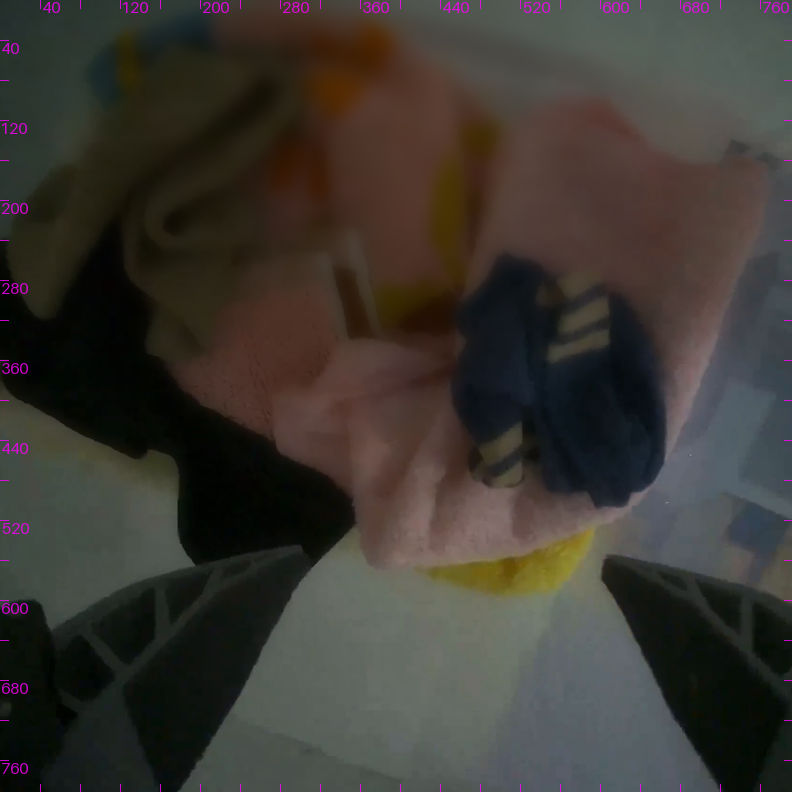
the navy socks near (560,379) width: 7.7 cm
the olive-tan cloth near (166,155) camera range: 15.9 cm
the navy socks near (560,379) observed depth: 16.4 cm
